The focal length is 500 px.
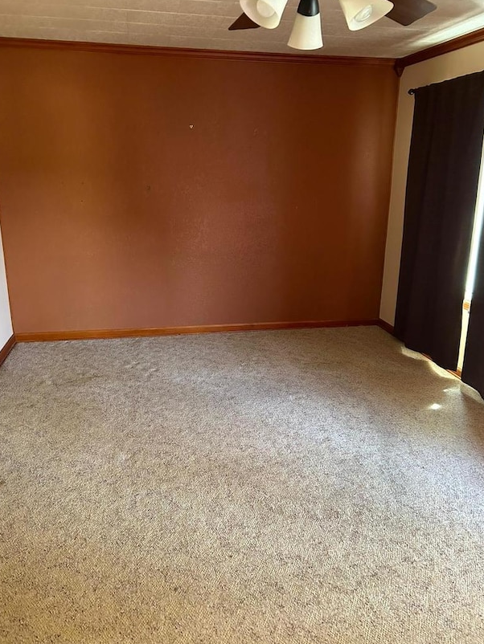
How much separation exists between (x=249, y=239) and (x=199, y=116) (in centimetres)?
104

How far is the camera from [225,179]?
13.2ft

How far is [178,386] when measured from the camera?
3.32m

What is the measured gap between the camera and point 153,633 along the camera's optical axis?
1599 mm

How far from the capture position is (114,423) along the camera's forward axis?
2.84 meters

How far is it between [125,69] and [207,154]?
852 mm

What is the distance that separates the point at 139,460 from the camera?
8.21ft

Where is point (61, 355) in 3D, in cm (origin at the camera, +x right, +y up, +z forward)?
(-138, -25, 382)

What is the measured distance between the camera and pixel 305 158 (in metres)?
4.10

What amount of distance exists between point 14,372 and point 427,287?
300 centimetres

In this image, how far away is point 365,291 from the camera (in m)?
4.51

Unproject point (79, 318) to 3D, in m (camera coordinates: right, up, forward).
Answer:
(-1.34, 0.03, 4.13)

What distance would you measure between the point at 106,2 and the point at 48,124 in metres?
1.30

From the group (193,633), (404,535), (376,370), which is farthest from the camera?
(376,370)

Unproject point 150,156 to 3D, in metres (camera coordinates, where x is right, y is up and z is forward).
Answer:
(-0.71, 1.29, 3.89)

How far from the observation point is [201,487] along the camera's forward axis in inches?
91.0

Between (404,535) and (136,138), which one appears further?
(136,138)

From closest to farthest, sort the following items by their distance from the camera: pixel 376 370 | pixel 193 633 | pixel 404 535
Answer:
pixel 193 633, pixel 404 535, pixel 376 370

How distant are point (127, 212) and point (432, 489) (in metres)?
2.93

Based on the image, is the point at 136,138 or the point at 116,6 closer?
the point at 116,6

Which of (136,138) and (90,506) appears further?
(136,138)

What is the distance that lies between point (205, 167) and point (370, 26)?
154cm

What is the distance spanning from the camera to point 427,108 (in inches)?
138
